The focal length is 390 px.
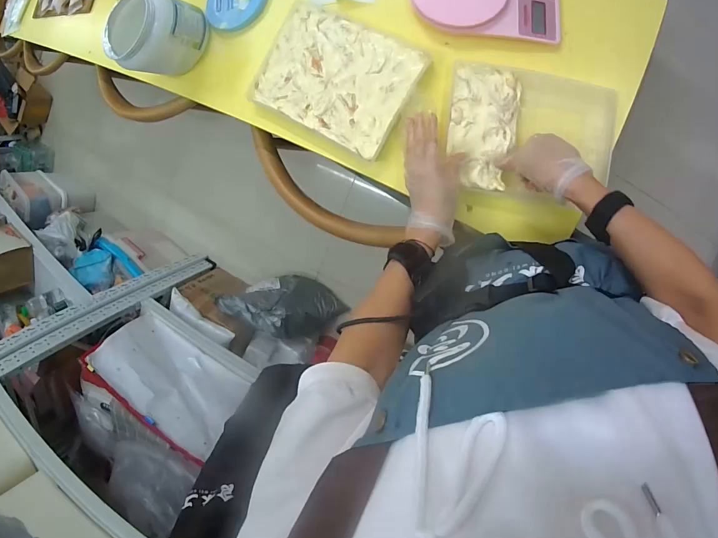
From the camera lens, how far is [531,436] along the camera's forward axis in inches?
6.57

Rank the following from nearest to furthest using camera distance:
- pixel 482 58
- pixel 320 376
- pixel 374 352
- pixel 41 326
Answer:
pixel 320 376
pixel 374 352
pixel 482 58
pixel 41 326

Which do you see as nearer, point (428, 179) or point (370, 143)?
point (428, 179)

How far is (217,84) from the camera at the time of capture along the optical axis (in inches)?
23.73

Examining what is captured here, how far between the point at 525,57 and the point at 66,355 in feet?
4.60

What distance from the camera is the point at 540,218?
0.49 meters

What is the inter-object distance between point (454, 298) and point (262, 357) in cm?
102.2

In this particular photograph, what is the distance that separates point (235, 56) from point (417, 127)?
36.2cm

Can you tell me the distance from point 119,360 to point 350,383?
912 millimetres

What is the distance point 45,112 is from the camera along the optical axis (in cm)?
178.8

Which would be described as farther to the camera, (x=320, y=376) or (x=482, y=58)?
(x=482, y=58)

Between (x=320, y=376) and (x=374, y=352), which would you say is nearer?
(x=320, y=376)

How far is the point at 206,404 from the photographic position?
98.1 centimetres

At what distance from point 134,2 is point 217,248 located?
1.28 m

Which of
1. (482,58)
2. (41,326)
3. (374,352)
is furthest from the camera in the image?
(41,326)

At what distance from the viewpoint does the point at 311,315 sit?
1.35 metres

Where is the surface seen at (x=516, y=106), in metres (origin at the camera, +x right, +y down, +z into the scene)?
(0.213, -0.222, 0.458)

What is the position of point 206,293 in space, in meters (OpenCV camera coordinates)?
(-0.581, 0.098, 1.386)

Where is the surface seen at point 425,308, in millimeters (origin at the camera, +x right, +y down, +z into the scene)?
(71, 43, 409)

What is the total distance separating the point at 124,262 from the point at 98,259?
123mm

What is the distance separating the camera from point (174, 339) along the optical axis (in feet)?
3.68

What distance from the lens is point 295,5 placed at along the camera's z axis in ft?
1.62

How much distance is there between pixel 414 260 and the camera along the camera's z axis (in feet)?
1.44
